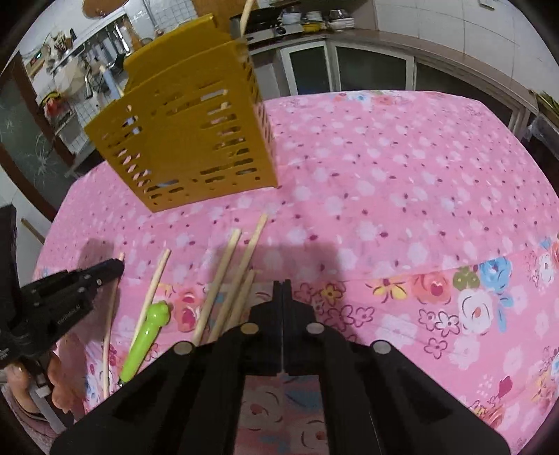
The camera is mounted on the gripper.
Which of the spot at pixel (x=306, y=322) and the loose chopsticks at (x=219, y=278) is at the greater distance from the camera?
Depth comparison of the spot at pixel (x=306, y=322) and the loose chopsticks at (x=219, y=278): the farther is the loose chopsticks at (x=219, y=278).
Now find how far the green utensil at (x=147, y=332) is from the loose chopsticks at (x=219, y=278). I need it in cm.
The distance from the loose chopsticks at (x=219, y=278) to the green utensil at (x=147, y=332) is 7.5 cm.
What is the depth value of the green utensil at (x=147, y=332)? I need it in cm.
From where the picture was taken, the green utensil at (x=147, y=332) is about 12.8 cm away.
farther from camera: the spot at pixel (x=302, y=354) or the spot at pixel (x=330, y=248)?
As for the spot at pixel (x=302, y=354) and the spot at pixel (x=330, y=248), the farther away is the spot at pixel (x=330, y=248).
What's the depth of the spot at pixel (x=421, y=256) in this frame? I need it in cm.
The depth of the spot at pixel (x=421, y=256) is 12.6 cm.
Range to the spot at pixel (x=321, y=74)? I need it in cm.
Relative to the camera, the spot at pixel (x=321, y=74) sits at a depth of 100.2 cm.
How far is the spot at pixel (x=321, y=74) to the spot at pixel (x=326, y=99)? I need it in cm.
The distance from the spot at pixel (x=321, y=74) to the spot at pixel (x=326, y=99) is 104.4 cm.
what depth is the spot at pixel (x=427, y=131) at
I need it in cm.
The spot at pixel (x=427, y=131) has a depth from the camera of 19.7 cm.
